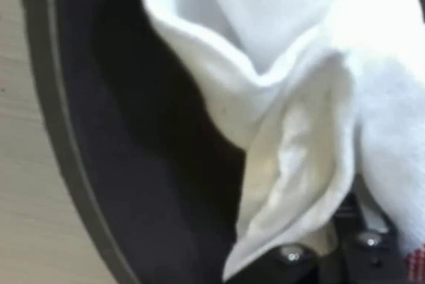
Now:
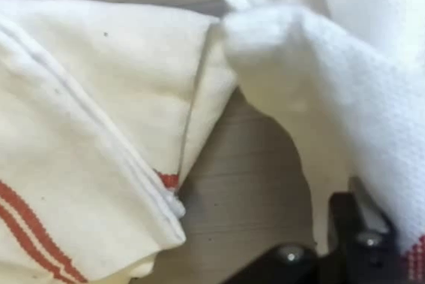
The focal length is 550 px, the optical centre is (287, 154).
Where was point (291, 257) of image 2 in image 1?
on the gripper
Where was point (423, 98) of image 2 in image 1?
moved
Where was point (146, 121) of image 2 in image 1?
out of view
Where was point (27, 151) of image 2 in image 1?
out of view
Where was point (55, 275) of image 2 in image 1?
out of view
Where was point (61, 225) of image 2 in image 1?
out of view
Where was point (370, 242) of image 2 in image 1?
on the gripper
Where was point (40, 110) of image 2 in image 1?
out of view
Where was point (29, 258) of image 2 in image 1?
out of view
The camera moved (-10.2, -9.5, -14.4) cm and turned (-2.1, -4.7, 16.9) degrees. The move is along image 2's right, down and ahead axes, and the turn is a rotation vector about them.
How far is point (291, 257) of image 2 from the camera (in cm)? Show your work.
Match in image 1: it moves with the camera, so can't triangulate
Depth by eye ≈ 11.8 cm
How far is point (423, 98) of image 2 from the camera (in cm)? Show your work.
Match in image 1: it moved, so can't triangulate
Depth by eye ≈ 13.4 cm
